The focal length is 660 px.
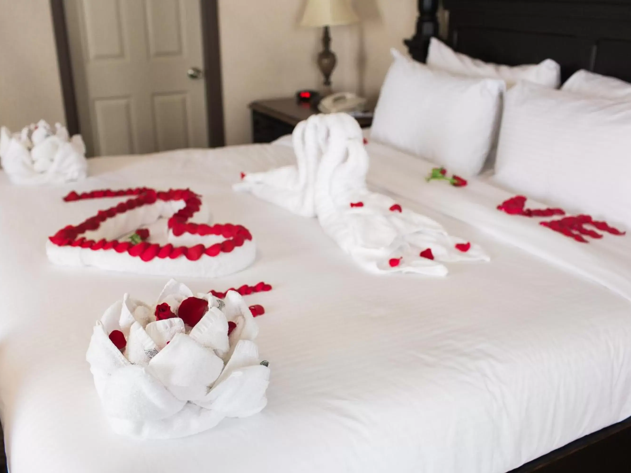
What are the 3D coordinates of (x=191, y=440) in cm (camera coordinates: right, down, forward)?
(-20, 33, 106)

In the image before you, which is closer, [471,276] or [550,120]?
[471,276]

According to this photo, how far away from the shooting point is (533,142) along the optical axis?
82.4 inches

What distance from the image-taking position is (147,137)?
12.5 ft

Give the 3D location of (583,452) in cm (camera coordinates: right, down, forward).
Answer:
(57, 46, 142)

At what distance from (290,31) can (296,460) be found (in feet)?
10.3

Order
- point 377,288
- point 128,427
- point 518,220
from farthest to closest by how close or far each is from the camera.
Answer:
point 518,220, point 377,288, point 128,427

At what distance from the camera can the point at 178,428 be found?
1.05m

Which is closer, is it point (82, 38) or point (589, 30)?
point (589, 30)

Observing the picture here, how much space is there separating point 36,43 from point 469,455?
2963 millimetres

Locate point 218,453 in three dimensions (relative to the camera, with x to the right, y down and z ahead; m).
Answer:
(-0.15, 0.34, 1.04)

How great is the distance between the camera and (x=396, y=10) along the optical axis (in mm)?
3670

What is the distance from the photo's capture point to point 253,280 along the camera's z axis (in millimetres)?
1610

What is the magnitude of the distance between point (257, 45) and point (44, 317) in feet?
8.68

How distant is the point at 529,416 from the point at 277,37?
9.74 ft

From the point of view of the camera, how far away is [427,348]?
130 cm

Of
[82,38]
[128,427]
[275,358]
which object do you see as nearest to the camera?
[128,427]

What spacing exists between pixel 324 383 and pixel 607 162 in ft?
3.74

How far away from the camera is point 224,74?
374 centimetres

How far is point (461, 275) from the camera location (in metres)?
1.62

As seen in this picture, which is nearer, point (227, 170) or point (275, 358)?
point (275, 358)

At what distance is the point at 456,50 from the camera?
3118 mm

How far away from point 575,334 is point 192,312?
31.0 inches
